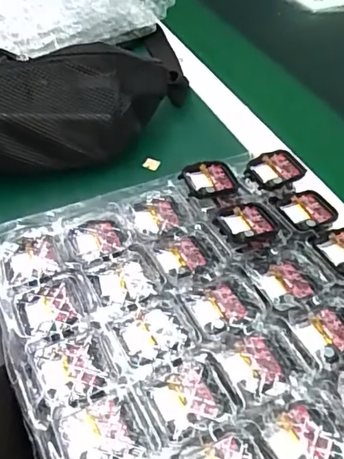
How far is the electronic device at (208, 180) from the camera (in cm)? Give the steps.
Endpoints: (178, 178), (228, 167)
Real size: about 4.5 cm
Apparent size = sqrt((228 - 178)^2 + (178 - 167)^2) = 51 px
Focal length: about 490 px
Distance = focal length * real size / apparent size = 490 * 4.5 / 51 = 43.2 cm
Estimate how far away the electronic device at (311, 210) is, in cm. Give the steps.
Endpoints: (291, 195), (325, 226)
Real size: about 3.9 cm
Apparent size = sqrt((325 - 291)^2 + (226 - 195)^2) = 46 px
Distance = focal length * real size / apparent size = 490 * 3.9 / 46 = 41.5 cm
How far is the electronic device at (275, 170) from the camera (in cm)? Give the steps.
Endpoints: (250, 180), (297, 160)
Real size: about 4.5 cm
Apparent size = sqrt((297 - 250)^2 + (180 - 160)^2) = 51 px
Distance = focal length * real size / apparent size = 490 * 4.5 / 51 = 43.2 cm
